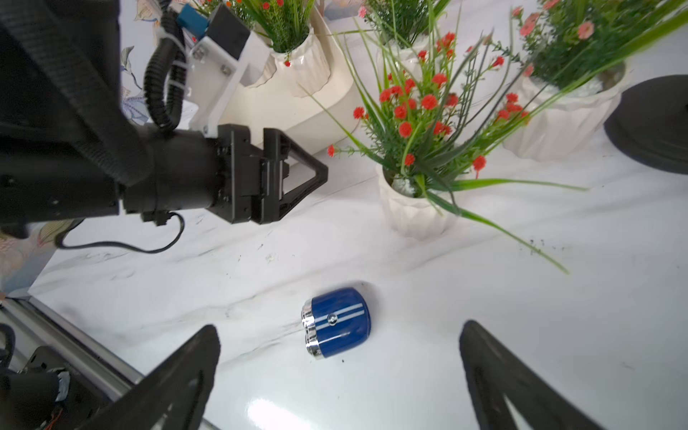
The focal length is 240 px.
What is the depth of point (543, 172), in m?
0.275
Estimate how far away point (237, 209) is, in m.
0.173
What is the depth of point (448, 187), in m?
0.193
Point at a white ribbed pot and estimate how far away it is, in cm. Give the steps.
Pixel: (306, 73)
Edge pixels: (294, 49), (320, 89)
Apparent span = √((320 - 294)² + (89 - 49)²) = 48 px
Physical span ≈ 8.1 cm
Distance from the camera = focal length × physical span / apparent span = 240 × 8.1 / 48 = 40.5 cm
